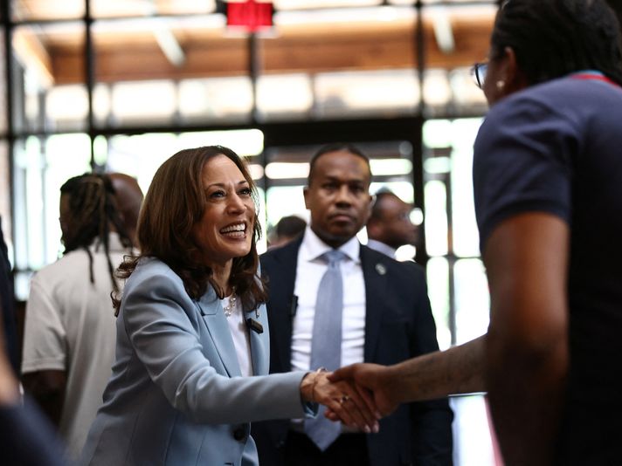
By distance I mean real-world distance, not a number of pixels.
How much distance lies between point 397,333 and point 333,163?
1.50 metres

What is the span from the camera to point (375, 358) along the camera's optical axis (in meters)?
7.41

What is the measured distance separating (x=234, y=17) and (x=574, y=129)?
12102 mm

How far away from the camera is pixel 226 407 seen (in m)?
4.57

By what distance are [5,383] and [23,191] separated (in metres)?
12.9

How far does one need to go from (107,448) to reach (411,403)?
3044 mm

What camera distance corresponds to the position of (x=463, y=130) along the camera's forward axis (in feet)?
46.9

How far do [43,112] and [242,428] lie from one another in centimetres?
1039

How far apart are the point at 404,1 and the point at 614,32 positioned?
458 inches

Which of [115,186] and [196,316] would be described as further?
[115,186]

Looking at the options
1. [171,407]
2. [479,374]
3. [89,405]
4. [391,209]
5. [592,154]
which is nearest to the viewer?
[592,154]

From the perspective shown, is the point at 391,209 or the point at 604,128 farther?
the point at 391,209

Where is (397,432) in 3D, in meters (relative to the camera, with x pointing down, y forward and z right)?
(0.79, 7.30, 0.34)

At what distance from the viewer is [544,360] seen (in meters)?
2.74

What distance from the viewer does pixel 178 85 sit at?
1479cm

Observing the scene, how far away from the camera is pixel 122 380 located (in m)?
4.86

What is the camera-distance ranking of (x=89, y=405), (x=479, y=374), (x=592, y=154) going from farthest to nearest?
(x=89, y=405) > (x=479, y=374) > (x=592, y=154)

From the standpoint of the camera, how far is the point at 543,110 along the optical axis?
2.89 meters

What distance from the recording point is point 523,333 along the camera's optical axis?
2709 millimetres

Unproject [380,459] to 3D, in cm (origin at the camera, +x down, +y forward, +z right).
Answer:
(88, 709, 27)

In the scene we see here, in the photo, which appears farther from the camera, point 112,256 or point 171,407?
point 112,256

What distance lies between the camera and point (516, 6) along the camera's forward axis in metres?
3.27

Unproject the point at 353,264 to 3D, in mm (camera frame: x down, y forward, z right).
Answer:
(138, 7936, 183)
